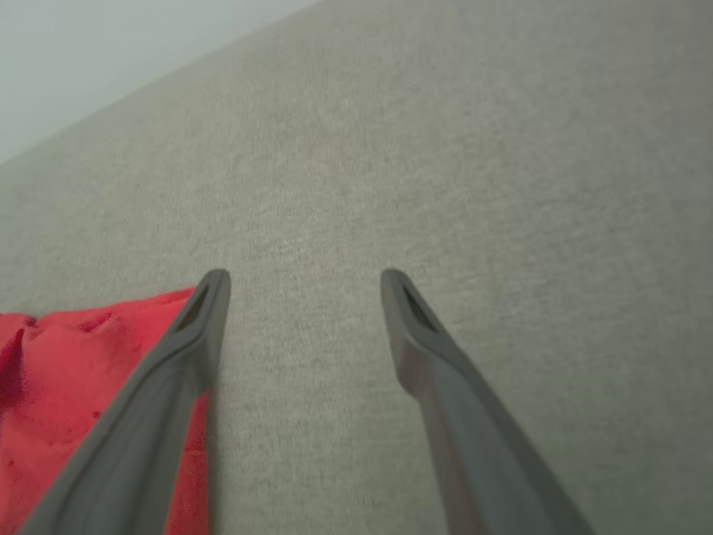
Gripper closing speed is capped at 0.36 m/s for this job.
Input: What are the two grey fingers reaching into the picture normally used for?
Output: They are used to grasp and pick up objects.
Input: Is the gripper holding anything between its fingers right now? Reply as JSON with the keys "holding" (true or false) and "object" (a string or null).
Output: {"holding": false, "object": null}
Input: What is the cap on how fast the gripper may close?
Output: The gripper may close at no more than 0.36 m/s.
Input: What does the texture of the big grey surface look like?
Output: Finely speckled and grainy
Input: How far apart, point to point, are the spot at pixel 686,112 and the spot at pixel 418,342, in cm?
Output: 19.2
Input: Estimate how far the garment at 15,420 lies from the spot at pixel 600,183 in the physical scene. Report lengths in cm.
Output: 32.3
